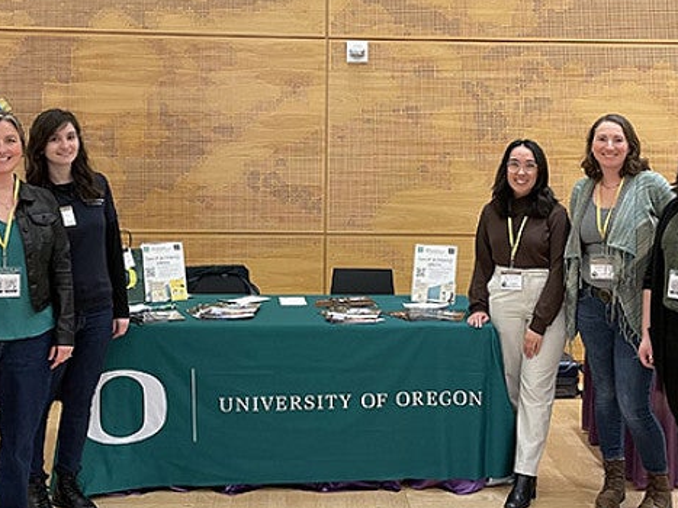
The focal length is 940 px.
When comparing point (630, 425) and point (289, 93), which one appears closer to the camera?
point (630, 425)

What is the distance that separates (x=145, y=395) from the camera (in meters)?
3.87

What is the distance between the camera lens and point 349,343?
3.89 metres

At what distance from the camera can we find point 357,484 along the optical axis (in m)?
4.05

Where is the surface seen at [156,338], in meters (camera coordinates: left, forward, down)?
(0.74, 3.86, 0.34)

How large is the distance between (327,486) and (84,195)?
157 centimetres

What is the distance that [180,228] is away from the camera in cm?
591

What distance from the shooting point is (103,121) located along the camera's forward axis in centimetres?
581

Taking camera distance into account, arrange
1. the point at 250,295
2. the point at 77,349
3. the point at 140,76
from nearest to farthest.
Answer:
the point at 77,349
the point at 250,295
the point at 140,76

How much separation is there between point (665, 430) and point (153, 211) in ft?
10.9

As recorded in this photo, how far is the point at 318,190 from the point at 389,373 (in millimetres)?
2217

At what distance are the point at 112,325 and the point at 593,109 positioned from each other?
3560mm

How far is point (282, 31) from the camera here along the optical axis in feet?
19.0

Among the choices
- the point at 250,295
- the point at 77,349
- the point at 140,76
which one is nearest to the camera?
the point at 77,349

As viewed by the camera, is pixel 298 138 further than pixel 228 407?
Yes

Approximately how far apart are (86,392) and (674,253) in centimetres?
222

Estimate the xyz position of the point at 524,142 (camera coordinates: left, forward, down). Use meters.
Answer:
(-0.75, 3.75, -0.45)

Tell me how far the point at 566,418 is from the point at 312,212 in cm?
199

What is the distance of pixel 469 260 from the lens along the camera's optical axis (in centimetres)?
599

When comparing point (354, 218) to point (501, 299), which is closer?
point (501, 299)

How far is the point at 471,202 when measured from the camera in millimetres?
5953

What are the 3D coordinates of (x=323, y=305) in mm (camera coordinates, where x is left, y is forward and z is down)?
(73, 4377, 238)

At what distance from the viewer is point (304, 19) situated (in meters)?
5.78
